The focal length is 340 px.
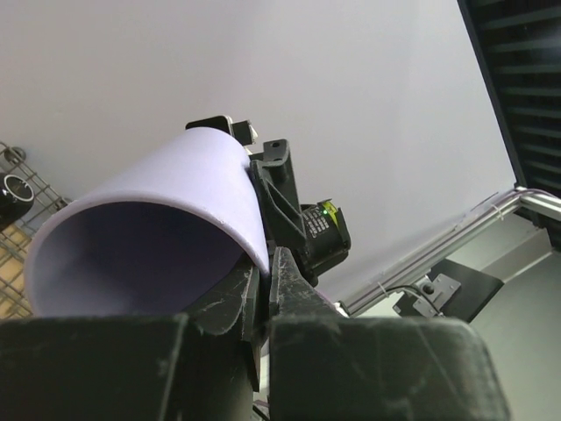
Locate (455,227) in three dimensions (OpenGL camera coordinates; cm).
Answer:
(42.7, -3.0, -84.6)

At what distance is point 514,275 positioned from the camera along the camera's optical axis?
3044 mm

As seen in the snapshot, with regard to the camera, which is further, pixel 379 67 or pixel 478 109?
pixel 478 109

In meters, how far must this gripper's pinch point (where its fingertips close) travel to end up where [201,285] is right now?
0.049

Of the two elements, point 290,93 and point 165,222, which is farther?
point 290,93

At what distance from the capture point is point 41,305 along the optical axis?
0.383ft

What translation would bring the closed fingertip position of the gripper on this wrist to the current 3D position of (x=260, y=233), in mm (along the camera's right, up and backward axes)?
(-3, 9, 14)

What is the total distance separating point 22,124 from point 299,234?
2.136 feet

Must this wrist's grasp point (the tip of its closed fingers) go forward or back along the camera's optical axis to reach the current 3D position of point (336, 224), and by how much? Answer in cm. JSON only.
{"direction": "forward", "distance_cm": 18.1}

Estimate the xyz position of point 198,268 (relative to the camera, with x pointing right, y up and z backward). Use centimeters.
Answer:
(-4.5, -2.8, -18.3)

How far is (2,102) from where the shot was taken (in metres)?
0.601

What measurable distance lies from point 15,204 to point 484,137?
35.68 inches

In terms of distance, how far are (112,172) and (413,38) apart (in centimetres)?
64.6

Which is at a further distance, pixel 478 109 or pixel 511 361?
pixel 511 361

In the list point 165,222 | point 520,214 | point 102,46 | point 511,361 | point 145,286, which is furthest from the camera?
point 520,214

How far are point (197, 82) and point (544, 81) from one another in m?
2.389

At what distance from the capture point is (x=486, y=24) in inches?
85.54

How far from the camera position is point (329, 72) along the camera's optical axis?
665 mm

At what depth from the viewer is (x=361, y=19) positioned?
0.637 metres

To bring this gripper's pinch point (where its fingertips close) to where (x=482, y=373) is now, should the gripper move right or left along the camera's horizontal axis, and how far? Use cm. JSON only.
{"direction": "right", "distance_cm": 2.4}

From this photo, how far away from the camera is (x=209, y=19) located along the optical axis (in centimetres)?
60.3

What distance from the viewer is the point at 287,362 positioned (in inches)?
1.29

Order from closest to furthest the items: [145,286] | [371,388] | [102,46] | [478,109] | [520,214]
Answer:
1. [371,388]
2. [145,286]
3. [102,46]
4. [478,109]
5. [520,214]

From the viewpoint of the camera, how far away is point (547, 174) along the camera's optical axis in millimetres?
2640

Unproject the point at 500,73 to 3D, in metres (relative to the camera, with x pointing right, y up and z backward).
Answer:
(1.517, 0.994, -2.372)

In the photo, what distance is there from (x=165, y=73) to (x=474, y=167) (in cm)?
70.2

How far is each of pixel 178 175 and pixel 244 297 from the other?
0.195ft
